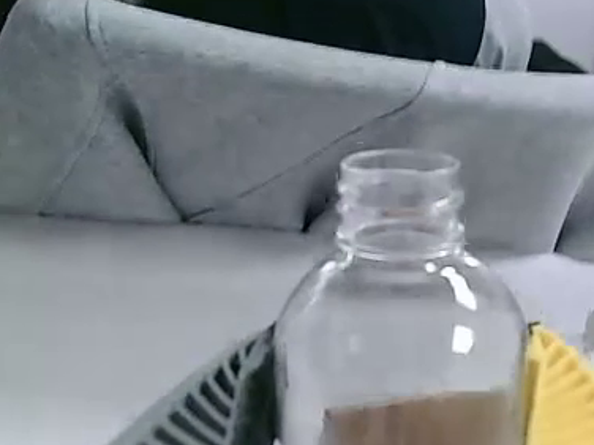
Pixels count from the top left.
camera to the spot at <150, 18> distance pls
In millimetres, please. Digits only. 376
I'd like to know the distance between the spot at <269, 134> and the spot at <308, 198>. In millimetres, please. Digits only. 87
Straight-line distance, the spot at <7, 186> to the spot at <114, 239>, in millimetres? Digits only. 82
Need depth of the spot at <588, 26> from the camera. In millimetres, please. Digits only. 2013
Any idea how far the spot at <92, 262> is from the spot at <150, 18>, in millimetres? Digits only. 207
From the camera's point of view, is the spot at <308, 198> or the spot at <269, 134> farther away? spot at <308, 198>
